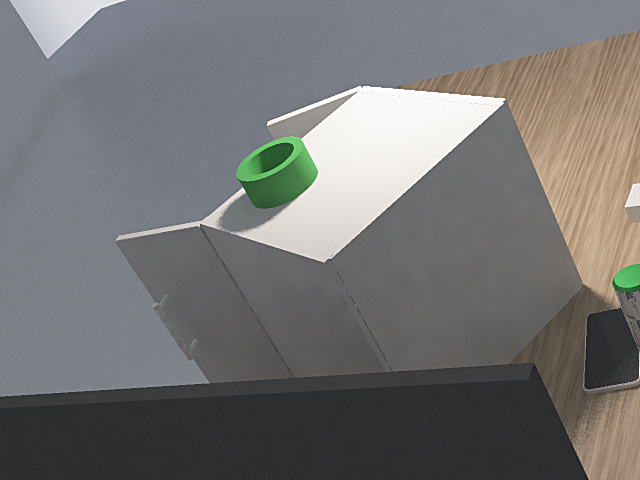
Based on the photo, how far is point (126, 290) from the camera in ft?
12.944

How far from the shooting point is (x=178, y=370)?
3.352 m

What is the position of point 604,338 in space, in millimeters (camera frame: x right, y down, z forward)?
(386, 134, 1490)

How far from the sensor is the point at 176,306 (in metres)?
1.709

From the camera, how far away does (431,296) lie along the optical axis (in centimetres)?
144.0

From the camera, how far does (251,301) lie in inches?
64.38

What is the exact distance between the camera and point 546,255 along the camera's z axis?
1.557 m

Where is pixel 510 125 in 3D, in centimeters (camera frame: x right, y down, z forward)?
(25.6, -15.4, 147.2)

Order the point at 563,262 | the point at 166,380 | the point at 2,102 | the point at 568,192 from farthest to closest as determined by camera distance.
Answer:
1. the point at 2,102
2. the point at 166,380
3. the point at 568,192
4. the point at 563,262

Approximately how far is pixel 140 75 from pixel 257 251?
4.651m

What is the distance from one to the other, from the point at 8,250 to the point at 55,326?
92.8 cm

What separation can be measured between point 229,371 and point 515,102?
82.5 centimetres

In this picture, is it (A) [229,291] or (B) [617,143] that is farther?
(B) [617,143]

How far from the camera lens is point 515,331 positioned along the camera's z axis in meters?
1.546

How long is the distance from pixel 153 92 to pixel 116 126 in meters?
0.301

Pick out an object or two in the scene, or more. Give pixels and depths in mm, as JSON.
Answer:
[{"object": "phone", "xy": [609, 353], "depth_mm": 1462}]

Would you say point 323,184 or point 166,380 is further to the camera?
point 166,380

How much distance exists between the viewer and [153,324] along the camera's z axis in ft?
11.989
